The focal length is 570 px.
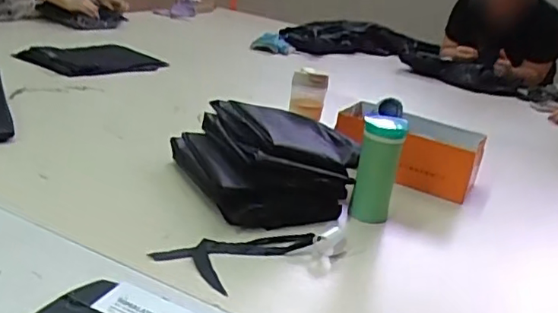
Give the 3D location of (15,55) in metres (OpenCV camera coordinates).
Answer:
(-0.773, -0.296, 1.683)

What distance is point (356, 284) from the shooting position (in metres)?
0.89

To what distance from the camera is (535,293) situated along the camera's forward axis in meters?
1.22

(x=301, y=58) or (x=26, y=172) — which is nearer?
(x=26, y=172)

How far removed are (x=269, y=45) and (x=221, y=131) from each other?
1.46 metres

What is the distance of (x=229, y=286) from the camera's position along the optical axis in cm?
78.5

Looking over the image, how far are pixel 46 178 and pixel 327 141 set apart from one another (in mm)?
519

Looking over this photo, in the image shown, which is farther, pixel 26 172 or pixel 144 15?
pixel 144 15

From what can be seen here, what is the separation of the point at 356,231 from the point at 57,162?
0.55 m

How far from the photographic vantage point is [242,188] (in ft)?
3.11

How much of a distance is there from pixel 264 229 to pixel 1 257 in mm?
395

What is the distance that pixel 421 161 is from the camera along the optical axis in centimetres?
131.2

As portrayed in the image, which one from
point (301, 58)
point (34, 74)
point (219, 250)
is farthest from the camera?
point (301, 58)

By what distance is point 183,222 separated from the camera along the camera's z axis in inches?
37.10

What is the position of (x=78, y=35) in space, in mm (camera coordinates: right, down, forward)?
(-706, -427, 2020)

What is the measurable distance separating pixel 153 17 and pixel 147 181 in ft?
4.69

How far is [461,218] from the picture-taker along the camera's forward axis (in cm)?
119.8

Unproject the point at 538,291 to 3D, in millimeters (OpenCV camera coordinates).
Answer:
(555, 288, 1226)

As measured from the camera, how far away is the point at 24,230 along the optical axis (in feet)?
2.76

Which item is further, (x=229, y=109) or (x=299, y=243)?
(x=229, y=109)

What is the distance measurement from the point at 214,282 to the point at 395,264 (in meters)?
0.36

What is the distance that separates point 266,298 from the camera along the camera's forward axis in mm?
790

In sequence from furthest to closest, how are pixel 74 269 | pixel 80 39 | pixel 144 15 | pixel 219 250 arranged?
1. pixel 144 15
2. pixel 80 39
3. pixel 219 250
4. pixel 74 269
